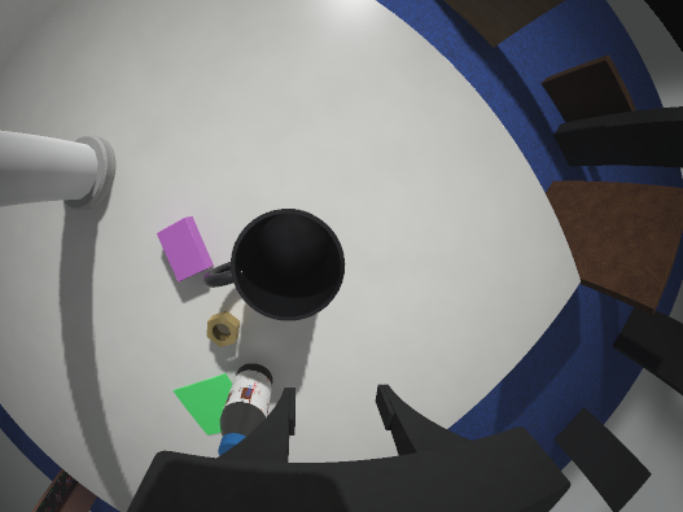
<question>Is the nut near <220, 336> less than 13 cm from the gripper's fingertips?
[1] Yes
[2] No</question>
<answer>[2] No</answer>
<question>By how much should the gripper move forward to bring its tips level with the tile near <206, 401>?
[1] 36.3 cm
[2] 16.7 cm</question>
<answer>[2] 16.7 cm</answer>
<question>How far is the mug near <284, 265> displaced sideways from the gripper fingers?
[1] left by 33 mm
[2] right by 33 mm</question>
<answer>[1] left by 33 mm</answer>
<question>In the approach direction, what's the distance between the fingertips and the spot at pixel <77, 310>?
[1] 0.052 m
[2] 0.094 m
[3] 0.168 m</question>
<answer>[3] 0.168 m</answer>
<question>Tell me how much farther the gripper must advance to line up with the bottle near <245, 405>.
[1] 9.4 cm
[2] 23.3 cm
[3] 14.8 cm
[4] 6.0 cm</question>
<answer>[1] 9.4 cm</answer>
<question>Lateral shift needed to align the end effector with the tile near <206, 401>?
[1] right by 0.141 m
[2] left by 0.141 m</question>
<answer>[2] left by 0.141 m</answer>
